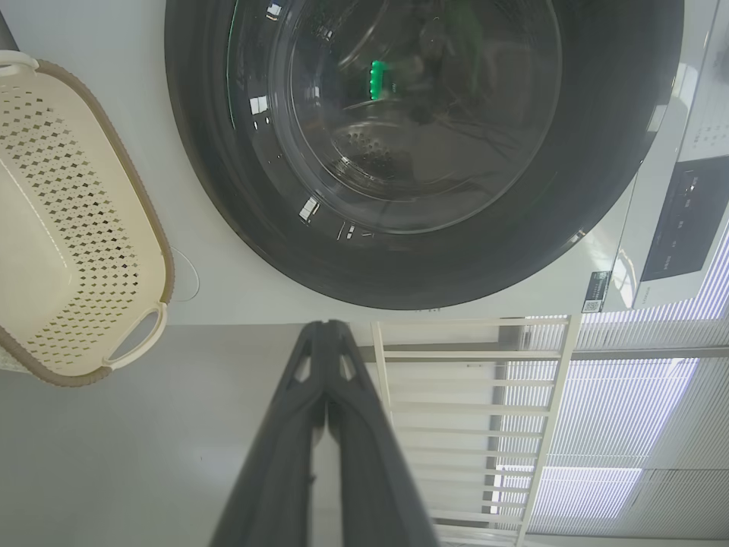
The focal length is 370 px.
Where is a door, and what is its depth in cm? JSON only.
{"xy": [215, 191], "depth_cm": 41.1}
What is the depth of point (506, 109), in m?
0.376
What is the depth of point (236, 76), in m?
0.359
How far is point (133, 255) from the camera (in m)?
0.481
